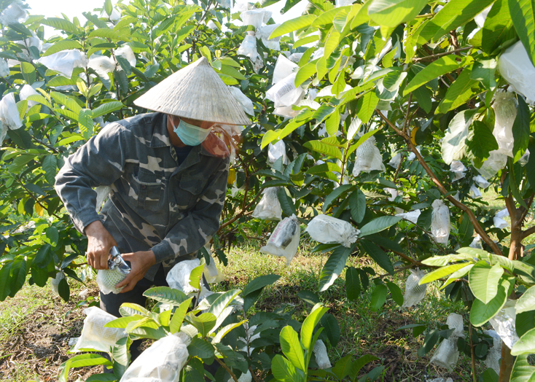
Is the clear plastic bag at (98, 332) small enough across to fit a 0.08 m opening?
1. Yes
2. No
2.
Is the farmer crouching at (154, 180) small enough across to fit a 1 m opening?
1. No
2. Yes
2.
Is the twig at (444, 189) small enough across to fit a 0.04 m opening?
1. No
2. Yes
2.
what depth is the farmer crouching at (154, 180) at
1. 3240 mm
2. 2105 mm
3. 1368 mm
2.
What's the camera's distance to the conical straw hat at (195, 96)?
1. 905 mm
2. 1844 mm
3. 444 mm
2.
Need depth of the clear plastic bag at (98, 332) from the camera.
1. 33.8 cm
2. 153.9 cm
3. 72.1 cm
2.
